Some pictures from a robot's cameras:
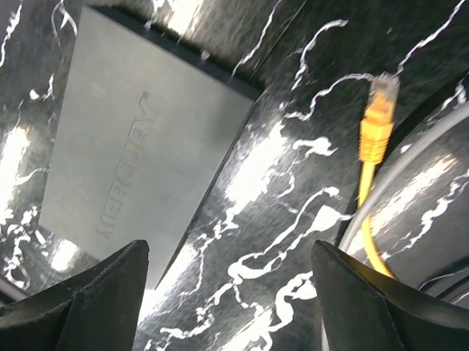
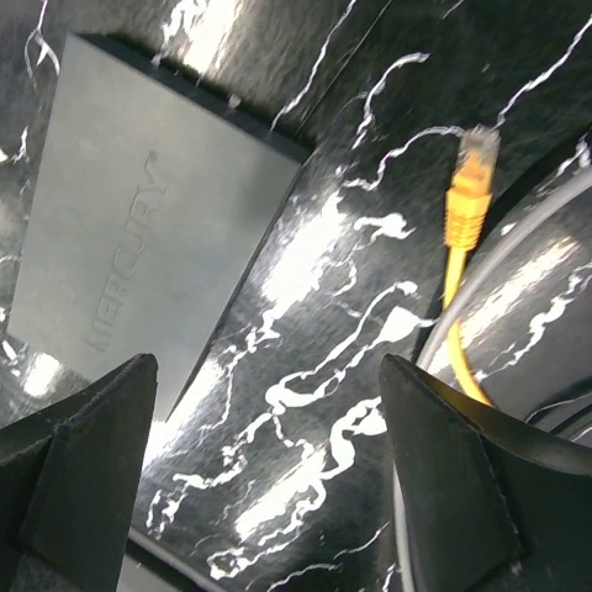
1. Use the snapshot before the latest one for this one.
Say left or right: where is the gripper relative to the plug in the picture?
left
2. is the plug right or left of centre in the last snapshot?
right
